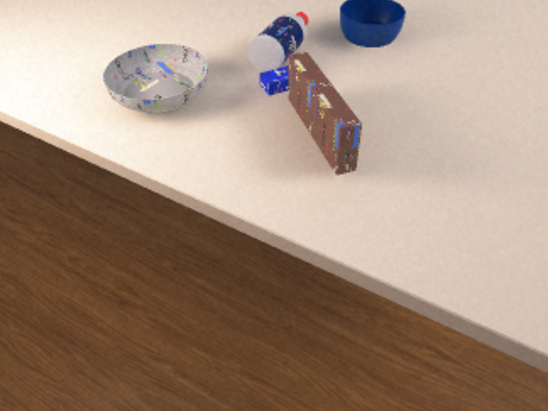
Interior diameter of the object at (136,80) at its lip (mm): 170
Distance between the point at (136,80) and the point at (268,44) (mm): 241
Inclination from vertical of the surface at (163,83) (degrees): 90
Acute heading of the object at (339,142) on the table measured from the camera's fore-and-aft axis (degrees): 19
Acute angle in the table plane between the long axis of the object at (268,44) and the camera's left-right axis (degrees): 62
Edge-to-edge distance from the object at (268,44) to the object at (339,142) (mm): 69
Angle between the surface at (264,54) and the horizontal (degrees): 90
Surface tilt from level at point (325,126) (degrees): 89
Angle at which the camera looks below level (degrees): 47
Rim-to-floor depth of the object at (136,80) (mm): 42
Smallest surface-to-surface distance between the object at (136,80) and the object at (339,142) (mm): 135
